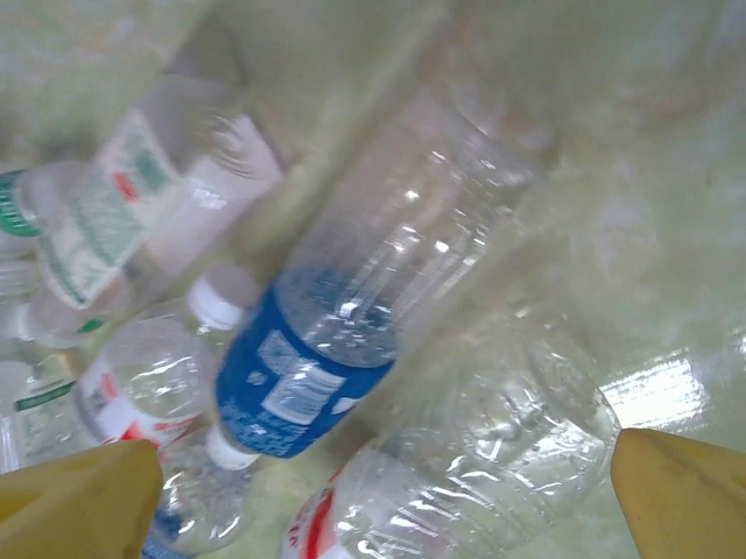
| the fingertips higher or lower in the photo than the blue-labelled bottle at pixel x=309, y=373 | lower |
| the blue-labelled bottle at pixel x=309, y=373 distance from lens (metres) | 0.173 |
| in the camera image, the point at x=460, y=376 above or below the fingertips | above |
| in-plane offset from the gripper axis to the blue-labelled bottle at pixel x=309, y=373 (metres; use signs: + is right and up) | (-0.027, -0.033) |
